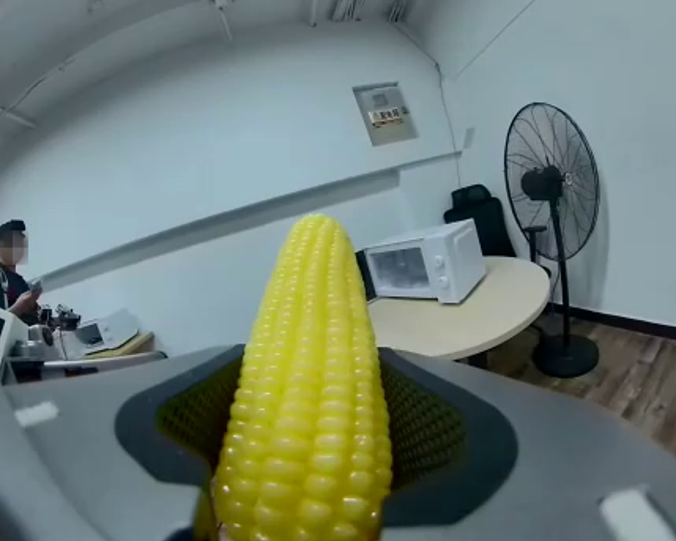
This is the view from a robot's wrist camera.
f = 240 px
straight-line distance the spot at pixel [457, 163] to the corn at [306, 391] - 7.8 feet
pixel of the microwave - [427, 268]
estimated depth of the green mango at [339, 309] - No green mango in view
